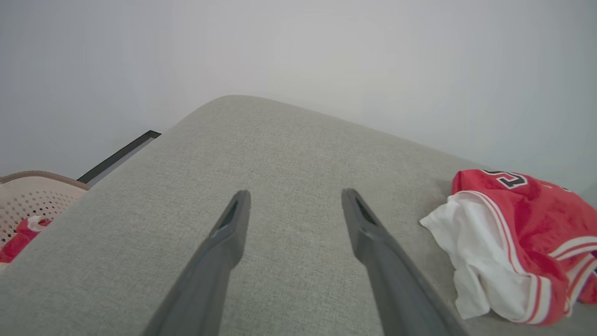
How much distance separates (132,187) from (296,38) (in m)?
0.475

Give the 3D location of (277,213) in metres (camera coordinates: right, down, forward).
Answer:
(-0.021, 0.057, 0.253)

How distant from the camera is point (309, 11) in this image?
511mm

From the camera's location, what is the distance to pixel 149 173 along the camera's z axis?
11.08 inches

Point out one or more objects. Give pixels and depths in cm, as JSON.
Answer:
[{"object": "garment", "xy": [527, 224], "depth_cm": 23.7}]

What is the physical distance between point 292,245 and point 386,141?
0.290 m

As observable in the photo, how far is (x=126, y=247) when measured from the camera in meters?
0.208

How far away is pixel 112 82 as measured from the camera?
2.225 ft

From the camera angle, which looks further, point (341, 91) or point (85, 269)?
point (341, 91)

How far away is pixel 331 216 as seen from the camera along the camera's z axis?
0.261m

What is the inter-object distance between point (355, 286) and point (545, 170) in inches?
30.77

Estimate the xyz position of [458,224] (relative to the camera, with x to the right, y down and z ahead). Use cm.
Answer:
(17.2, 6.7, 24.0)

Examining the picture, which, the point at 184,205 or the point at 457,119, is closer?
the point at 184,205

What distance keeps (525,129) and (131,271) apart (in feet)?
2.785

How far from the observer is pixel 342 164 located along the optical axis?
339 millimetres

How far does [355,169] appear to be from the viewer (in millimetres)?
335

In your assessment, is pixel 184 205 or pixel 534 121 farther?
pixel 534 121

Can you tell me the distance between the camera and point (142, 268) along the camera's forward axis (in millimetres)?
195
